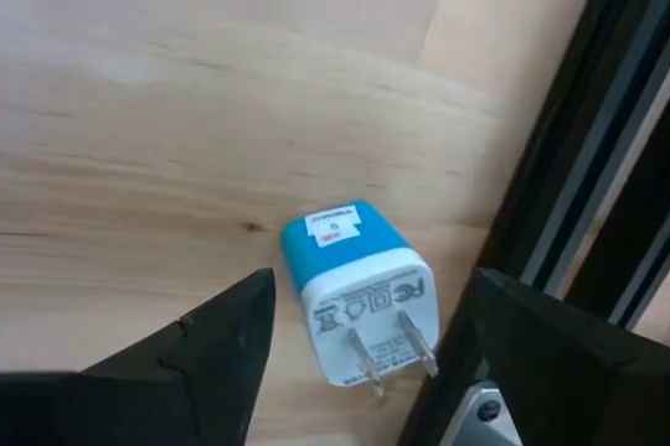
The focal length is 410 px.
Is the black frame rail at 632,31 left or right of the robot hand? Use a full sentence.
Aligning the TCP with the black frame rail at 632,31 requires a shift to the right.
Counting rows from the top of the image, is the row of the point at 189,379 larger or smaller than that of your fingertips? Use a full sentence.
The row number is larger for the point at 189,379.
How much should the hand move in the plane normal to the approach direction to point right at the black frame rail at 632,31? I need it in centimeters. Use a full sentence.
Aligning the claw with the black frame rail at 632,31 in the end effector's frame takes 6.9 cm right and 6.6 cm up.
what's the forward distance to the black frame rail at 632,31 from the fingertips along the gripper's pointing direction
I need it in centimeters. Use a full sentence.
Ignoring sideways offset, the black frame rail at 632,31 is ahead of the fingertips along the gripper's axis by 2.7 cm.
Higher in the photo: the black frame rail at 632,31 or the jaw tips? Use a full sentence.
The black frame rail at 632,31 is higher in the photo.
